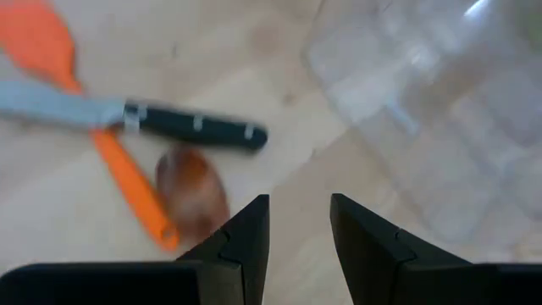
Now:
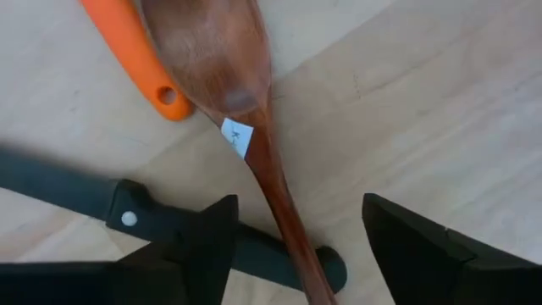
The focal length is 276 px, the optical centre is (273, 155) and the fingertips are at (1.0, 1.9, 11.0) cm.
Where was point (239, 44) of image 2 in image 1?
[212, 205]
